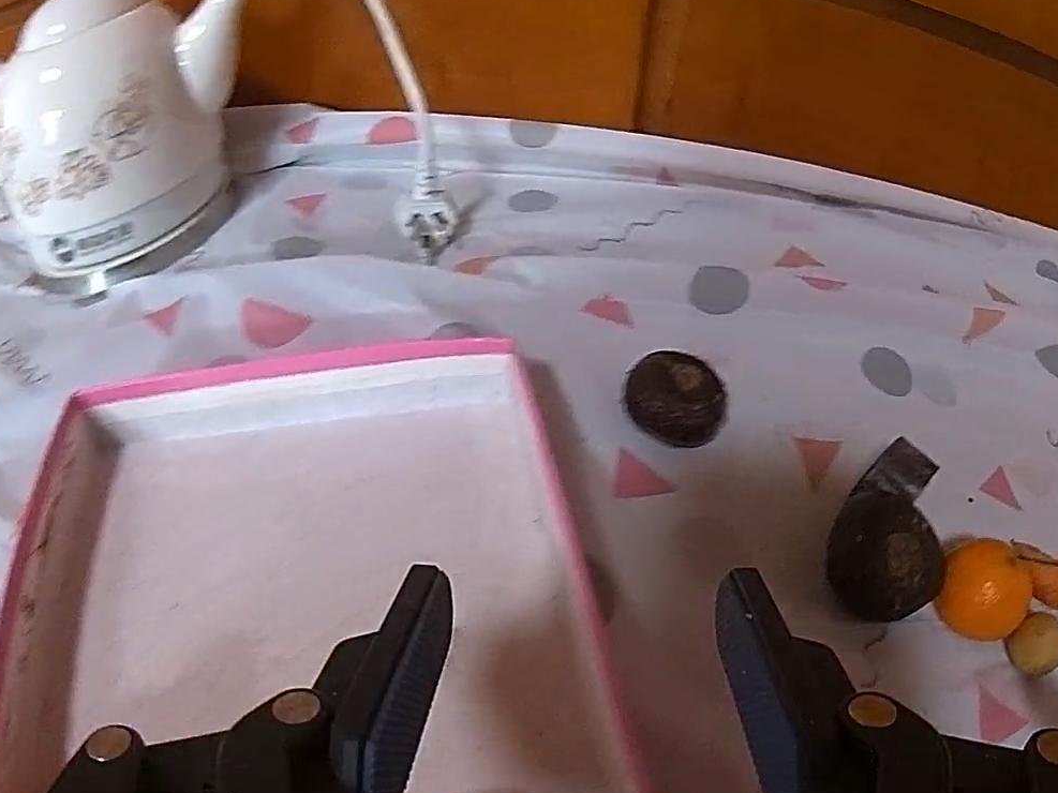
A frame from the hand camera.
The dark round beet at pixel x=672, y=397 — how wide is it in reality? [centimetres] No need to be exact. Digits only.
4

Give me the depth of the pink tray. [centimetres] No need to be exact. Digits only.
21

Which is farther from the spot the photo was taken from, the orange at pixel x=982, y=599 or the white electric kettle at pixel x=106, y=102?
white electric kettle

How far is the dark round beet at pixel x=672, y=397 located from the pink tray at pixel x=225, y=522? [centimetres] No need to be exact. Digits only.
18

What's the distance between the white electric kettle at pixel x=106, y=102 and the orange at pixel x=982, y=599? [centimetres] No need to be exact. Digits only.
46

